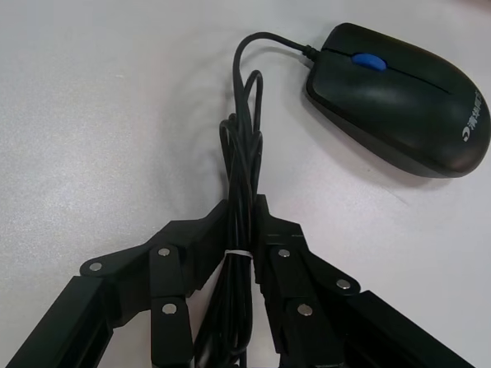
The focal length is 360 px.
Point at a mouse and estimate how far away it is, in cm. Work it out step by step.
Pixel: (396, 96)
Endpoints: (317, 56), (487, 149)
Apparent span = sqrt((487 - 317)^2 + (149 - 56)^2) = 194 px
Actual span ≈ 10.4 cm
Distance = focal length * actual span / apparent span = 360 * 10.4 / 194 = 19.3 cm
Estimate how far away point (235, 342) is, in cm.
13.9
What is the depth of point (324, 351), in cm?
7.6
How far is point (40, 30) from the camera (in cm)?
17.9
